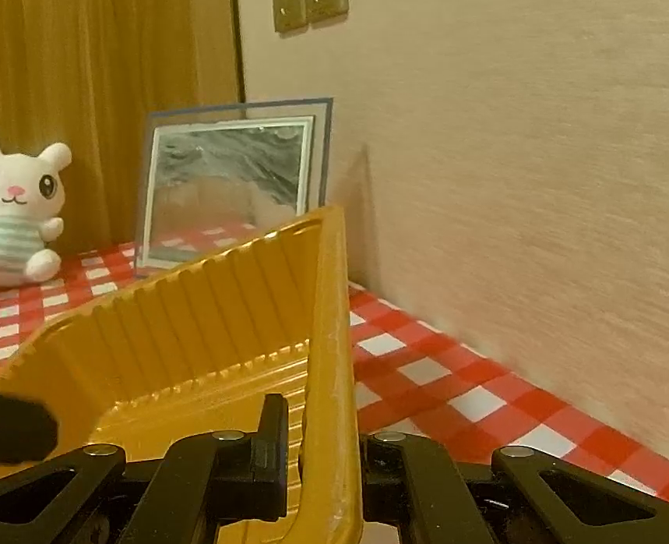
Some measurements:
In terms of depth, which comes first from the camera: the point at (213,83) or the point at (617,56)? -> the point at (617,56)
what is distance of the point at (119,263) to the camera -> 66 cm
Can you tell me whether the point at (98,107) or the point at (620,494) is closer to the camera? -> the point at (620,494)
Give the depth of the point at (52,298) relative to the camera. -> 57 cm
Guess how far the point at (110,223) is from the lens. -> 73 cm
